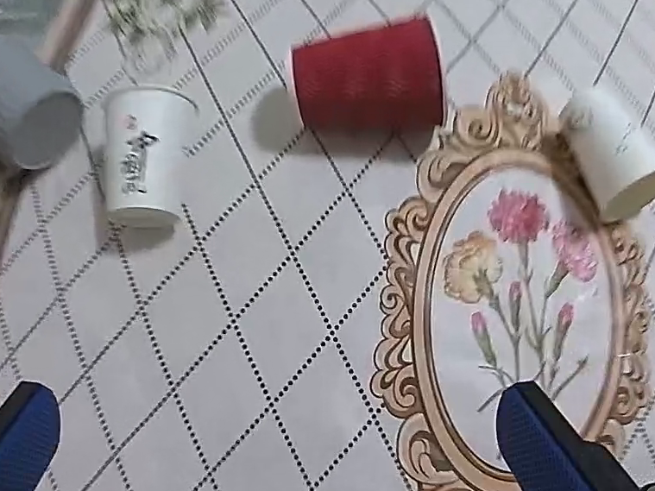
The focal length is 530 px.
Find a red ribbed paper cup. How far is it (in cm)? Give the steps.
Position in the image: (380, 78)
Opposite edges: (294, 102), (441, 68)
Apparent size = sqrt((441 - 294)**2 + (102 - 68)**2) = 151 px
Real size ~ 10.4 cm
Distance from the camera = focal length * real size / apparent size = 530 * 10.4 / 151 = 36.5 cm
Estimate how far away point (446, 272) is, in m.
0.357
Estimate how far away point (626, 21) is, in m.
0.428
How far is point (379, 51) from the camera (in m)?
0.341
